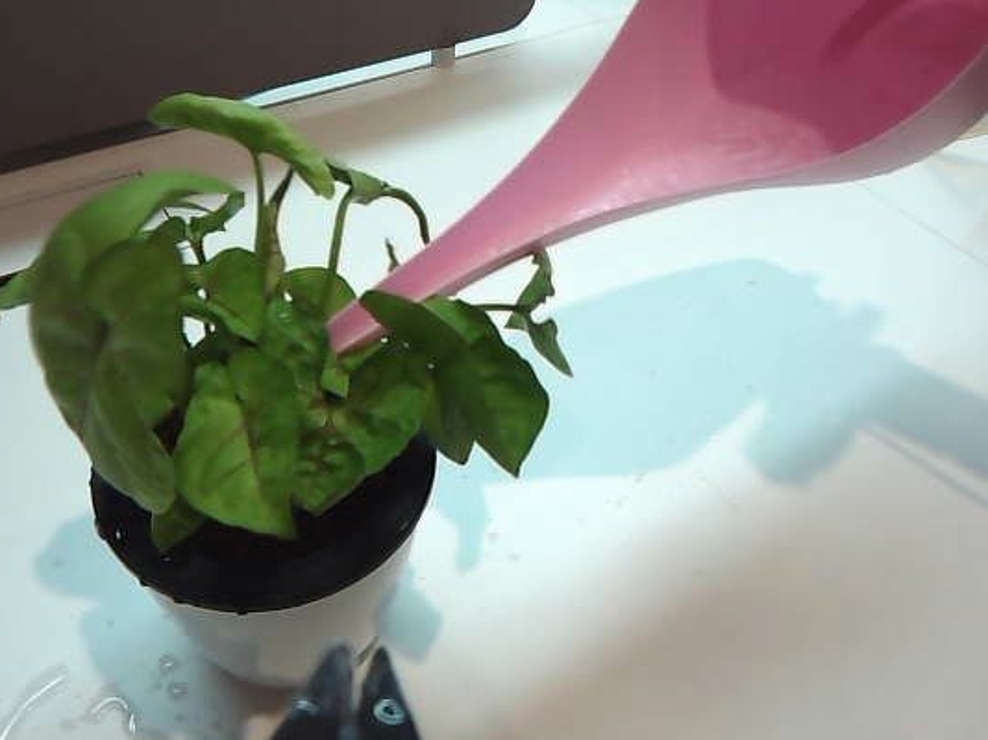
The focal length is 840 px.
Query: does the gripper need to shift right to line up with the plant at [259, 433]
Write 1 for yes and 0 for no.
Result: 0
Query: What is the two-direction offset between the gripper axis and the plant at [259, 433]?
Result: left: 4.3 centimetres, down: 5.8 centimetres
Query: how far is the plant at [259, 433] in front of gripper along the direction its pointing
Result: 12.9 centimetres
